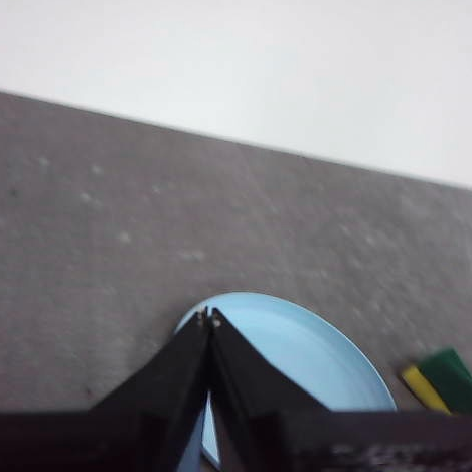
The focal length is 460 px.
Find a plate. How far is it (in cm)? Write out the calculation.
Pixel: (306, 348)
Edge pixels: (204, 301), (390, 395)
Size in the image = √((390 − 204)² + (395 − 301)²) = 208 px
Real size ≈ 18.1 cm
Distance from the camera = focal length × real size ÷ size in the image = 460 × 18.1 ÷ 208 = 40.0 cm
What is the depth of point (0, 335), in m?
0.351
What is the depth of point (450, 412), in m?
0.434
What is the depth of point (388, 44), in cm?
80.9
